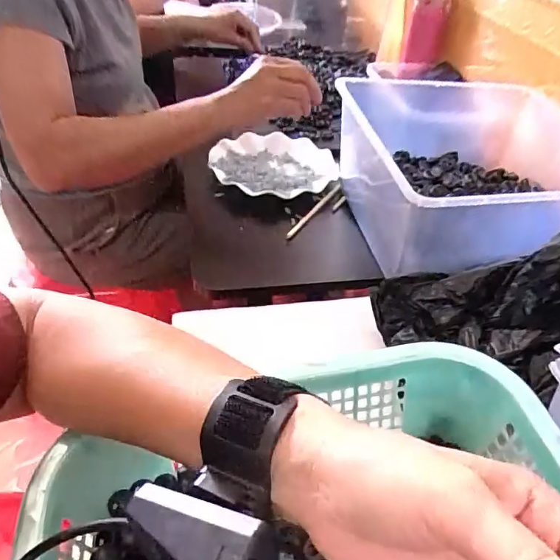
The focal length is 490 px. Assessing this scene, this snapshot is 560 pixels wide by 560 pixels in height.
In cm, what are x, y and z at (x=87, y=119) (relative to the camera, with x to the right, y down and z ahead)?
(-22.4, -18.7, 59.5)

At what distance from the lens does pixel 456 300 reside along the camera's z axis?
458mm

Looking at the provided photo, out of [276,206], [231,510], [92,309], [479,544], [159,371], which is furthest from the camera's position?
[276,206]

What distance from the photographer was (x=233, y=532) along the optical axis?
0.627ft

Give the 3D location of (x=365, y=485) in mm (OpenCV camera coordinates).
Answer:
(31, 75, 172)

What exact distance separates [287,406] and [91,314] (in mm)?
146

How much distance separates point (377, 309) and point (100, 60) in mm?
482

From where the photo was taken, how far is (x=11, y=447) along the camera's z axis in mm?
652

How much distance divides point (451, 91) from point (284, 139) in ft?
0.830

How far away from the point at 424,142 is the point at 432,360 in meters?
0.516

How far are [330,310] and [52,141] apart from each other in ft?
1.393

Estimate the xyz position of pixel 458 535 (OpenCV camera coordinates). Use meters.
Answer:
(0.055, 0.078, 0.143)

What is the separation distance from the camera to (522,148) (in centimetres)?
69.0

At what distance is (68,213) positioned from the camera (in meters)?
0.817

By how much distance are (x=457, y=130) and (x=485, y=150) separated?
64 mm

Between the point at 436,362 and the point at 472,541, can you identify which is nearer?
the point at 472,541

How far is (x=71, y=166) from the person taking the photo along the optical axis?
69.3 cm

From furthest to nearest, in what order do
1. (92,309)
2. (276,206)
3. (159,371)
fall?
(276,206) → (92,309) → (159,371)

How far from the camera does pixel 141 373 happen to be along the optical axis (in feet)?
0.840

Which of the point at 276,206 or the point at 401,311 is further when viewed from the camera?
the point at 276,206

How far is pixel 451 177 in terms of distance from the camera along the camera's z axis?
664 millimetres

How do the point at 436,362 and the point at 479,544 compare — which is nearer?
the point at 479,544

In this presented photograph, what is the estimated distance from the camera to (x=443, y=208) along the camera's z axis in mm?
448
